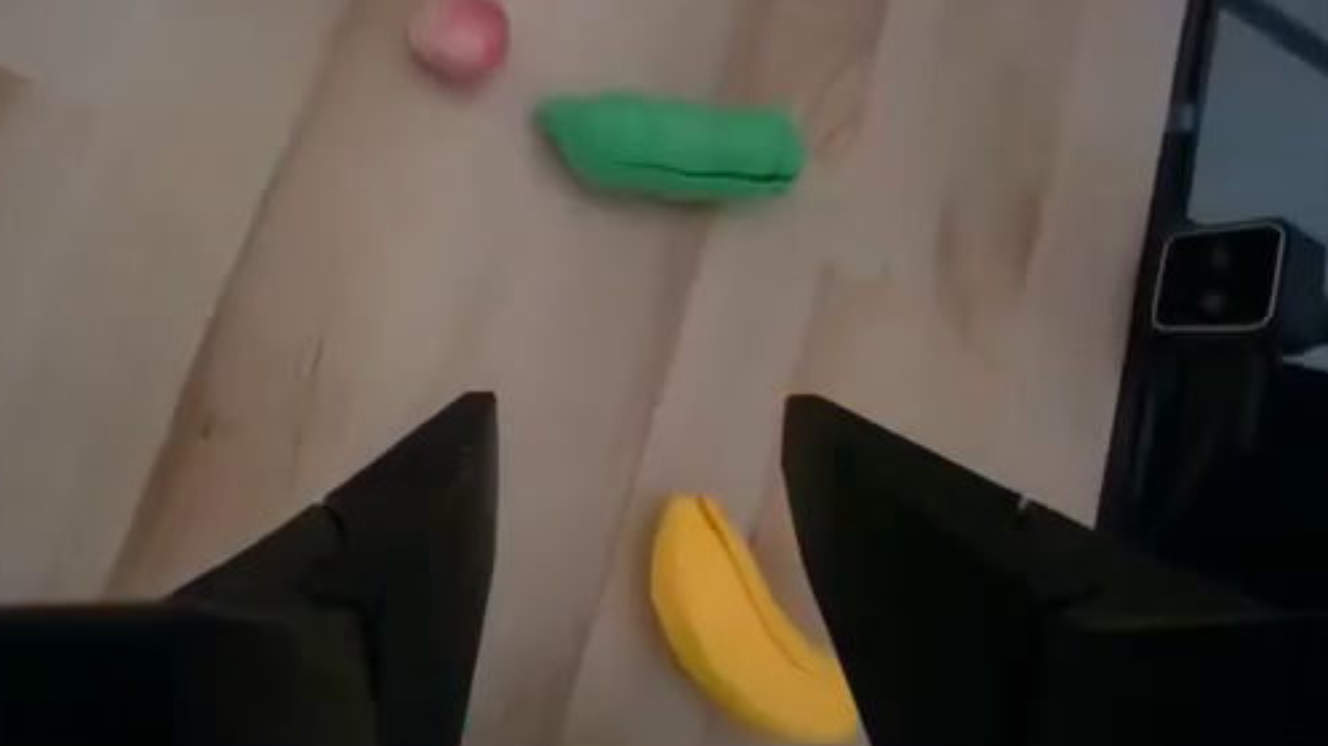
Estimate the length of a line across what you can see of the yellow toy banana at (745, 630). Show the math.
True size ≈ 3.3 cm
Endpoints: (691, 673), (777, 606)
Apparent size = √((777 − 691)² + (673 − 606)²) = 109 px
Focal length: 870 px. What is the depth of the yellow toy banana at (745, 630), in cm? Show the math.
Distance = focal length × true size ÷ apparent size = 870 × 3.3 ÷ 109 = 26.3 cm
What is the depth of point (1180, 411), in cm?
33.9
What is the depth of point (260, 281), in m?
0.248
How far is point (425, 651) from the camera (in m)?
0.071
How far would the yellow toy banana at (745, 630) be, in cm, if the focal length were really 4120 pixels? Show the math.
Distance = focal length × true size ÷ apparent size = 4120 × 3.3 ÷ 109 = 124.7 cm
